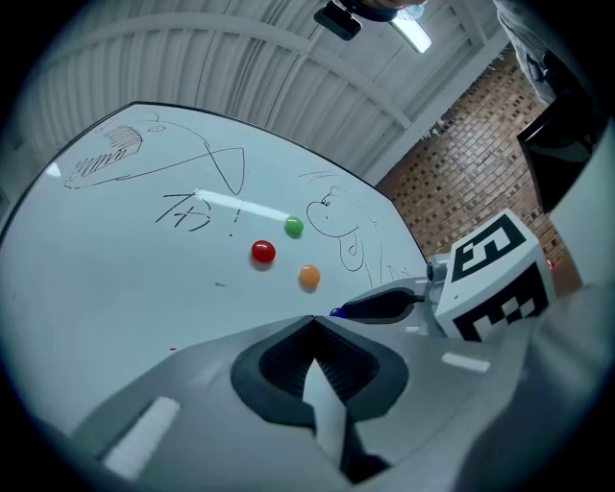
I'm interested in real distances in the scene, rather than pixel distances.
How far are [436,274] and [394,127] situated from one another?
6.991 feet

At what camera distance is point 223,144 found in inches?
9.37

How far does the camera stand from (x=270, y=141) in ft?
1.15

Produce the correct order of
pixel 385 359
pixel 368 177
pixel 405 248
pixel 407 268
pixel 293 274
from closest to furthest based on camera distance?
pixel 385 359 → pixel 293 274 → pixel 407 268 → pixel 405 248 → pixel 368 177

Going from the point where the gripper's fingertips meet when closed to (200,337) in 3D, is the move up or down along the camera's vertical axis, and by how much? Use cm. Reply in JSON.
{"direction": "down", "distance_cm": 2.5}

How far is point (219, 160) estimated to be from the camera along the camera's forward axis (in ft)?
0.69

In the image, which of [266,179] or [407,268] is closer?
[266,179]

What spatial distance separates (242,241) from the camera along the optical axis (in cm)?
16.4

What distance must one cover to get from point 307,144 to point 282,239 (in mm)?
1706

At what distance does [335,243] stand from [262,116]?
1593mm

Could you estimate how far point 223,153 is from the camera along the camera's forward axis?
0.23 metres

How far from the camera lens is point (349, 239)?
0.29 m

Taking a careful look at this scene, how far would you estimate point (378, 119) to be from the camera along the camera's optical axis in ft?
4.12

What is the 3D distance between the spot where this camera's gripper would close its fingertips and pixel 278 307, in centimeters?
5.8

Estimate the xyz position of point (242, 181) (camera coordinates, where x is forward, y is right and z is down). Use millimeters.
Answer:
(215, -111, -106)

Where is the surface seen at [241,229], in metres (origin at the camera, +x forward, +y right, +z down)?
(0.172, -0.086, -0.021)

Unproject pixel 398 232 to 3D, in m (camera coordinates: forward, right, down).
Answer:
(0.538, 0.360, -0.055)

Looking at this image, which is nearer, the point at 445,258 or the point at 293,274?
the point at 445,258

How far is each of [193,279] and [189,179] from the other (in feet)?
0.48

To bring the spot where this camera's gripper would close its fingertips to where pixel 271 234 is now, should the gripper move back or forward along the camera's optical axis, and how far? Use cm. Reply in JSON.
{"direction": "forward", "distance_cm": 8.3}

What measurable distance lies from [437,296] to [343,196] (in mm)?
359

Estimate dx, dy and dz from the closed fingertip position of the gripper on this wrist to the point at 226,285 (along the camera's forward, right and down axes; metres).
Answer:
(0.020, -0.091, -0.013)

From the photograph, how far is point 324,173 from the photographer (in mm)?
413

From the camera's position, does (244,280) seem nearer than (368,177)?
Yes

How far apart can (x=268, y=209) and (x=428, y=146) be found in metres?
1.73

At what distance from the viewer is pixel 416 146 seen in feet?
3.69

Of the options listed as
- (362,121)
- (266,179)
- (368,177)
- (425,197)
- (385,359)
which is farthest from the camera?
(368,177)
